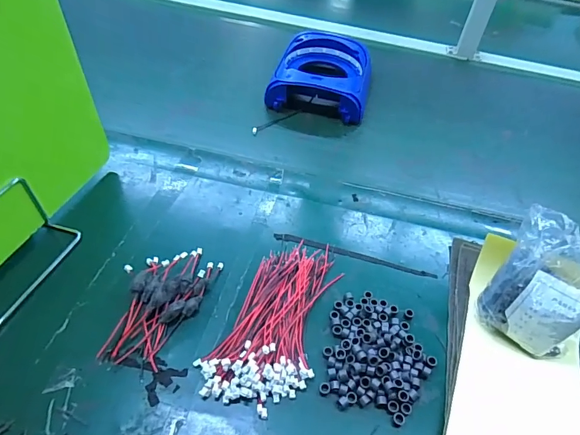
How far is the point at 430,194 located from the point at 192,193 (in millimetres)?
332

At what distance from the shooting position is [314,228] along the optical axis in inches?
19.49

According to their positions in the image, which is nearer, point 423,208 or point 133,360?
point 133,360

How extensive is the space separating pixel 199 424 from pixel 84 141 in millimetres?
407

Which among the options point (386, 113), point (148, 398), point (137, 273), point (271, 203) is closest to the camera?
point (148, 398)

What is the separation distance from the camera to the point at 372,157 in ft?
1.984

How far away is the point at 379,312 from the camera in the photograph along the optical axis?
0.412m

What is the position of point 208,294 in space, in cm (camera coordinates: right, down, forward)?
(-8.6, 8.2, 42.7)

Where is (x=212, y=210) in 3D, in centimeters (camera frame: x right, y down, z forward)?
(-9.8, -0.9, 50.9)

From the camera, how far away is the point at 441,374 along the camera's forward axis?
37.3 centimetres

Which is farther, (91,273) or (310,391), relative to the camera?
(91,273)

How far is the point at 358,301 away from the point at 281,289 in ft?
0.276

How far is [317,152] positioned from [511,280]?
33.6cm

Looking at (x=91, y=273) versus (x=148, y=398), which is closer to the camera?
(x=148, y=398)

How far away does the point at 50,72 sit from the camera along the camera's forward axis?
0.497 m

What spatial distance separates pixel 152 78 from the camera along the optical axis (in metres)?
0.674

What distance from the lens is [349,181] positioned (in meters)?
0.562

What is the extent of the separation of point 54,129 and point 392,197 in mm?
445

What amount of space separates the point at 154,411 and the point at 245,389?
7.8 cm

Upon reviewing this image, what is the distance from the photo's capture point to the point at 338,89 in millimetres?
637

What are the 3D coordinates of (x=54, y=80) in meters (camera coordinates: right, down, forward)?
(-0.286, -0.168, 0.504)

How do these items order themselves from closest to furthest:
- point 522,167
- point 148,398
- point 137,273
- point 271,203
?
point 148,398
point 137,273
point 271,203
point 522,167

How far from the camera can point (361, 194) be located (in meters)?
0.543
